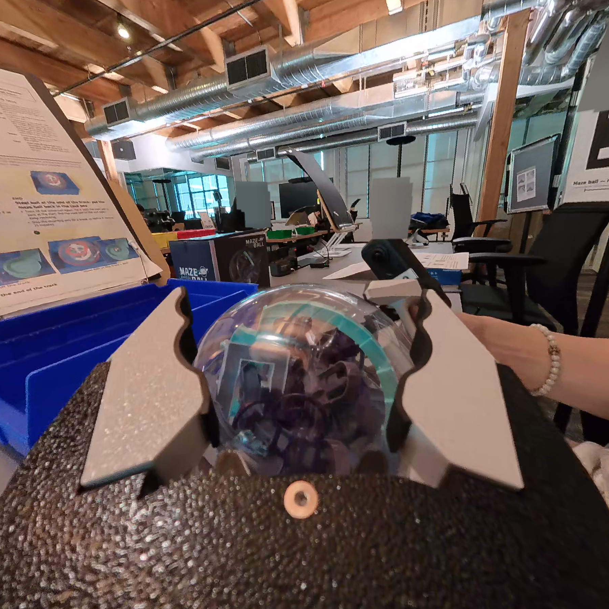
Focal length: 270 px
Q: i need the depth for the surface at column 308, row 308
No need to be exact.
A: ~6 inches
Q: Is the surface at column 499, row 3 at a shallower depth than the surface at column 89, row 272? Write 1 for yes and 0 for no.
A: 0
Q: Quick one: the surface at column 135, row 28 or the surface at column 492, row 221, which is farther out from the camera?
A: the surface at column 135, row 28
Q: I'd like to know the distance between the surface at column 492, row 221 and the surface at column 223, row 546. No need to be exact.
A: ~145 inches
